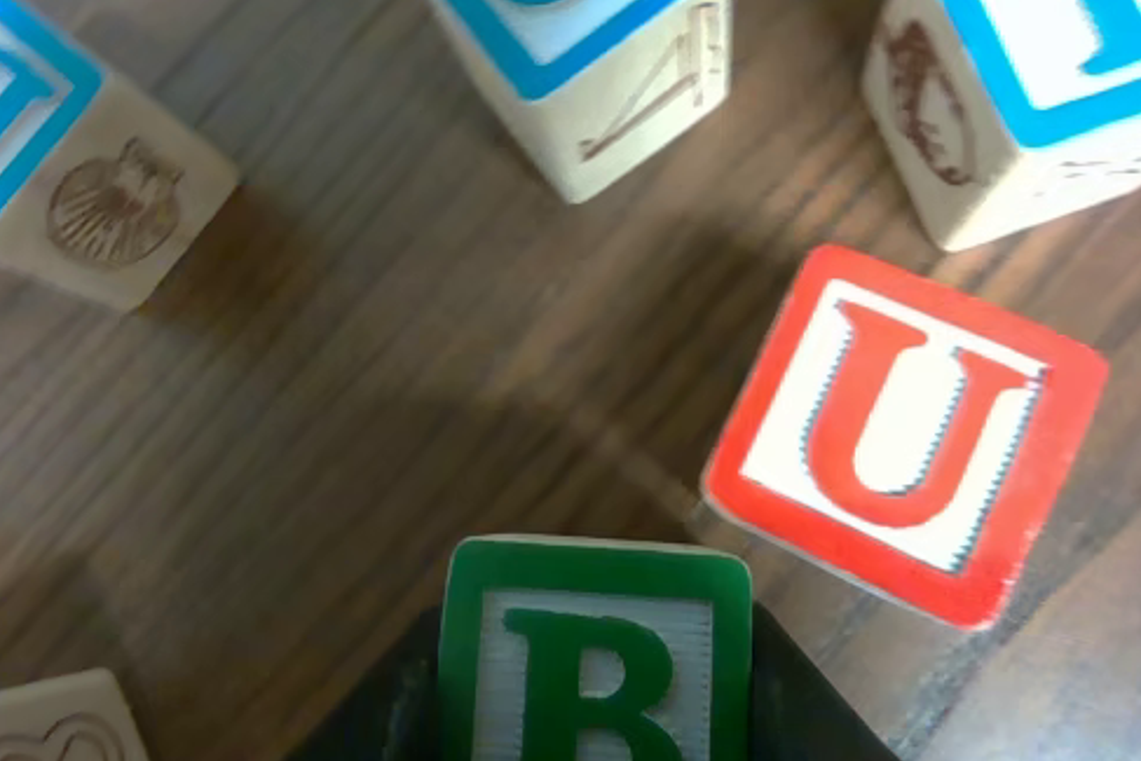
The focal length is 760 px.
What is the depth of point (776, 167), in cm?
11.3
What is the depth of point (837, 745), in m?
0.061
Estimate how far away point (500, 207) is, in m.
0.119
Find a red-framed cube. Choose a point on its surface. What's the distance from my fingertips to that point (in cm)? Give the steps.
Where the fingertips would meet: pixel (567, 651), depth ≈ 9.5 cm
Red-framed cube: pixel (900, 441), depth ≈ 7.4 cm
Ahead = object depth - fingertip depth = 7.4 - 9.5 = -2.1 cm
Right of the fingertips ≈ 3.3 cm
Down from the fingertips ≈ -2.8 cm
Distance = √(ahead² + right² + down²) = √((-2.1)² + 3.3² + (-2.8)²) = 4.8 cm
